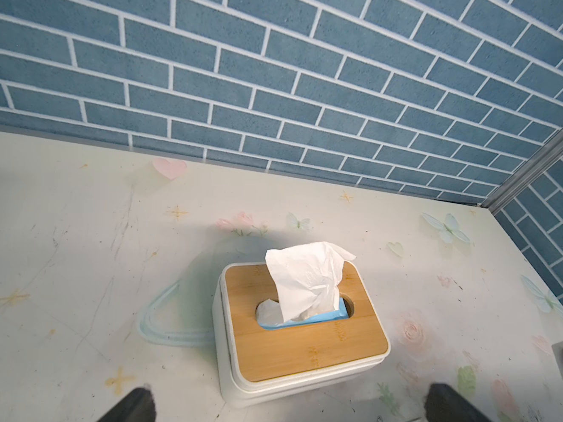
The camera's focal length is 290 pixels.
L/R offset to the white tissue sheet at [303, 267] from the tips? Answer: 0.5 inches to the right.
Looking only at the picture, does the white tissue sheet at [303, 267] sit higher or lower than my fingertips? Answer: Higher.
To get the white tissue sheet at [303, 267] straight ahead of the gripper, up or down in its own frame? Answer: Down.
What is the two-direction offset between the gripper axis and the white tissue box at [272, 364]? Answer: 0.6 inches to the left; 5.3 inches down.
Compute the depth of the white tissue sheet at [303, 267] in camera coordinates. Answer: 9.9 inches.
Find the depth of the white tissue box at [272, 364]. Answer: 10.3 inches.
